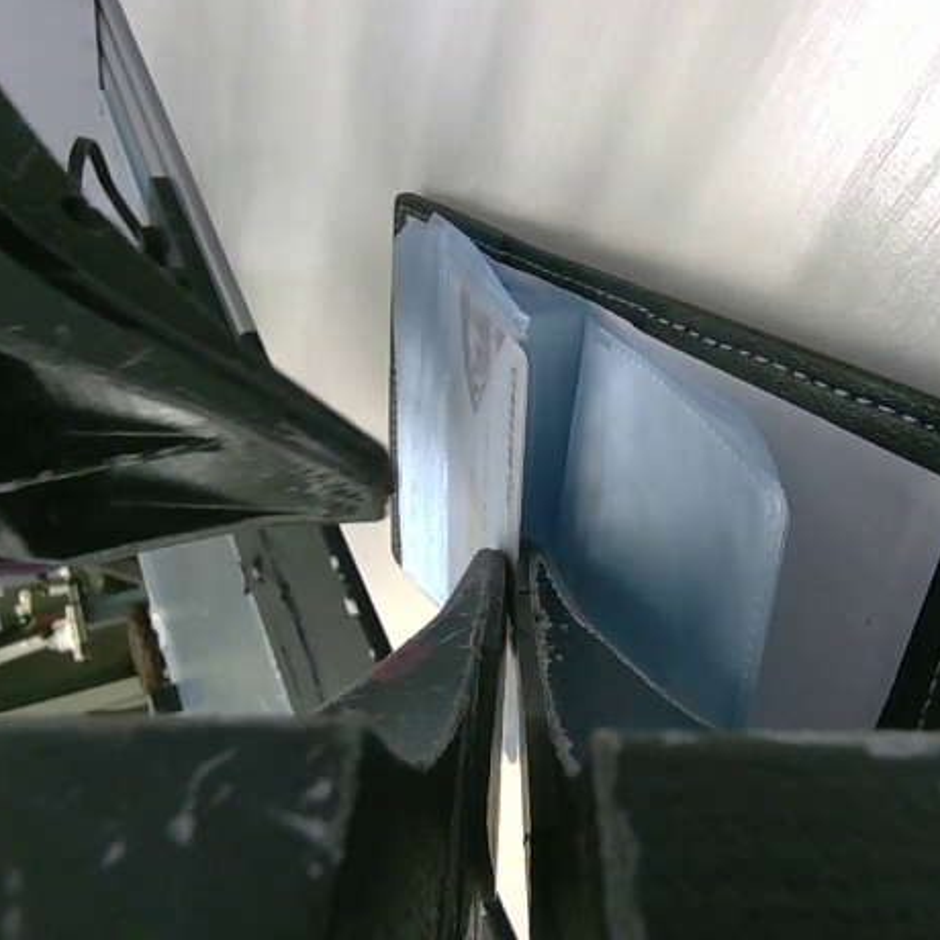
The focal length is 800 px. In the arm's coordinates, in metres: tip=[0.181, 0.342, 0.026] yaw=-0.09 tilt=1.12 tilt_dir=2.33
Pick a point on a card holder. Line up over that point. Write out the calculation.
Card holder: at (918, 495)
Where the gripper would land: (586, 548)
Gap right in the picture ~ 0.070 m
Gap up in the picture ~ 0.029 m
Picture right, in the arm's axes = (cos(yaw), sin(yaw)) = (cos(-0.09), sin(-0.09)) = (0.996, -0.090)
Picture up, in the arm's axes = (-sin(yaw), cos(yaw)) = (0.090, 0.996)
Move = gap right * picture right + gap up * picture up = 0.070 * (0.996, -0.090) + 0.029 * (0.090, 0.996) = (0.072, 0.023) m
Target = tip + move = (0.181, 0.342) + (0.072, 0.023) = (0.253, 0.365) m
Length of the move = sqrt(0.072**2 + 0.023**2) = 0.076 m
Already lined up (within 0.02 m)? 0.076 >= 0.02, so no
